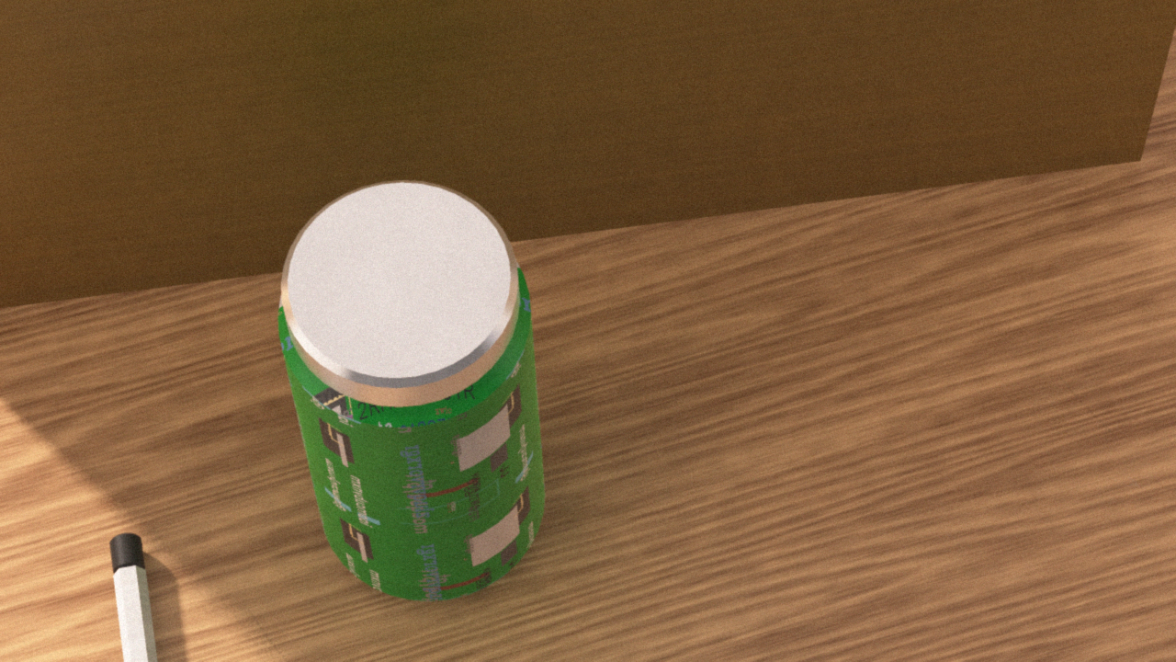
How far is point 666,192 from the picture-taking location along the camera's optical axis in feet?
3.30

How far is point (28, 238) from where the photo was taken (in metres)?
0.98

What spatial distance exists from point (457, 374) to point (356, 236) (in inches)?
1.96

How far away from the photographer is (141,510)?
0.98 metres

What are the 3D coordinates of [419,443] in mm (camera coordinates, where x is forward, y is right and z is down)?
(861, -46, 31)

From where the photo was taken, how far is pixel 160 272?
1008 millimetres

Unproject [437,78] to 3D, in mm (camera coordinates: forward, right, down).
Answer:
(931, -44, -74)

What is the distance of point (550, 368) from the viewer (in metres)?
1.00

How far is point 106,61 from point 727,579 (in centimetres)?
24.5

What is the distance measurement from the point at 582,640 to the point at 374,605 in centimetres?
6.4

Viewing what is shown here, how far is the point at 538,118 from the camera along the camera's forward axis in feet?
3.14

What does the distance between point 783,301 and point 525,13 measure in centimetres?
15.4

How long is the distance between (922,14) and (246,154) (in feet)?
0.68

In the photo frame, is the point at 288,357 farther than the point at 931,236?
No

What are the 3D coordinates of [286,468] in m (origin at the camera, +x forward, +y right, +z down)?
(0.985, -0.094, 0.043)

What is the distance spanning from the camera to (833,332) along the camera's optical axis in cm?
100.3

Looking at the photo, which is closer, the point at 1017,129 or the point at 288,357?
the point at 288,357

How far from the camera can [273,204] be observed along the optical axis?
0.98 meters

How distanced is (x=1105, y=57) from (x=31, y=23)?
0.33 metres

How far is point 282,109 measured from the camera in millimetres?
934
